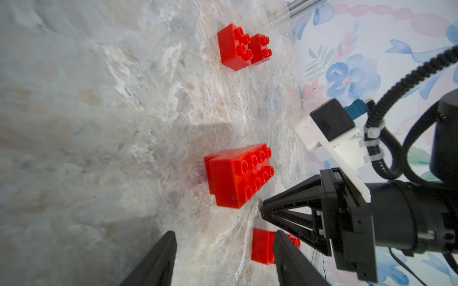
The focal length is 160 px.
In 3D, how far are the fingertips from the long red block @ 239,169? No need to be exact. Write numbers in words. four centimetres
